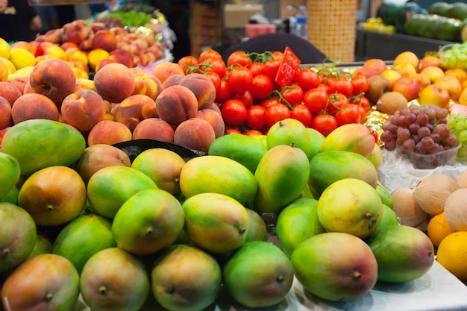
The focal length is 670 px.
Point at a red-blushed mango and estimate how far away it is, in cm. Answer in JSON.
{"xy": [335, 266], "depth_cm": 87.4}
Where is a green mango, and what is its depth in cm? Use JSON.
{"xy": [280, 177], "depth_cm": 97.8}
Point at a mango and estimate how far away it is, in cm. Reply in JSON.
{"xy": [217, 178], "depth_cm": 97.4}
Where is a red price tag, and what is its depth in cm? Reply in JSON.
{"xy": [287, 68], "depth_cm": 168.8}
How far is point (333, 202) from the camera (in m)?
0.936
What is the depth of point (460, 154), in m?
1.677
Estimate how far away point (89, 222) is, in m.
0.929
